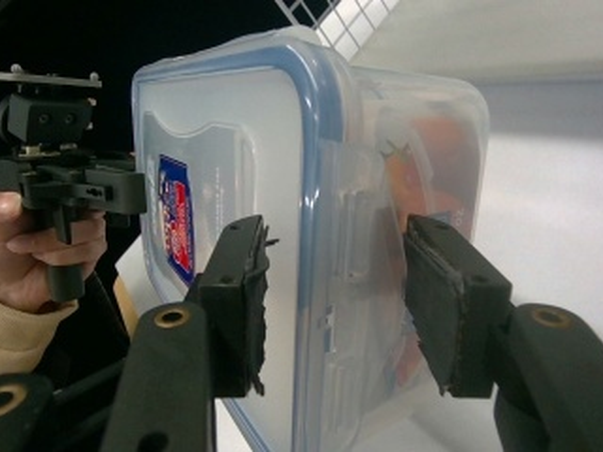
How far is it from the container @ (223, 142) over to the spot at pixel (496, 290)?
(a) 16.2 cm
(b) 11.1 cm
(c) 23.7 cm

(b) 11.1 cm

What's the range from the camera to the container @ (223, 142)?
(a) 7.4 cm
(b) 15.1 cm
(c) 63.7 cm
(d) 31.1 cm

(b) 15.1 cm

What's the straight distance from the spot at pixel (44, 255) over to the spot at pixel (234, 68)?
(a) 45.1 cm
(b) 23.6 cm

(b) 23.6 cm

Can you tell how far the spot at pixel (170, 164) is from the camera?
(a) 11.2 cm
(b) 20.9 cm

(b) 20.9 cm

